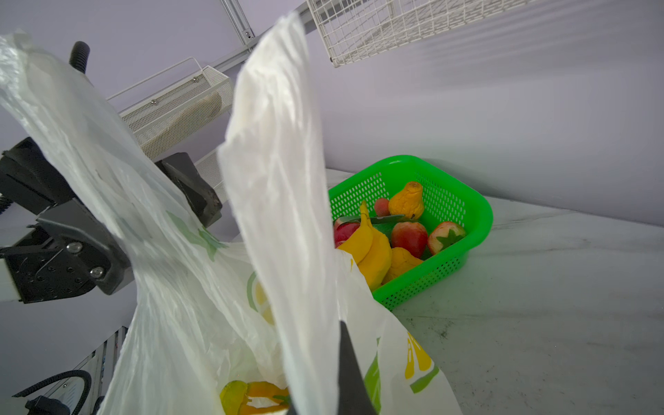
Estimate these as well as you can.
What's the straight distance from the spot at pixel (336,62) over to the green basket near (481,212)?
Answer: 266 millimetres
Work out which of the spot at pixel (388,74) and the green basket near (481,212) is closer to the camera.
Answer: the green basket near (481,212)
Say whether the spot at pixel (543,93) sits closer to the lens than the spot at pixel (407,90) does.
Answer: yep
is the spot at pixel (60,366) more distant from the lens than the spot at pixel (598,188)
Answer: yep
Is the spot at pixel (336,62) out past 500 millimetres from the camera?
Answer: nope
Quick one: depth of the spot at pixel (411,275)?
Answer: 289 millimetres
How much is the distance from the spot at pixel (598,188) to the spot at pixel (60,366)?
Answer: 1161 millimetres
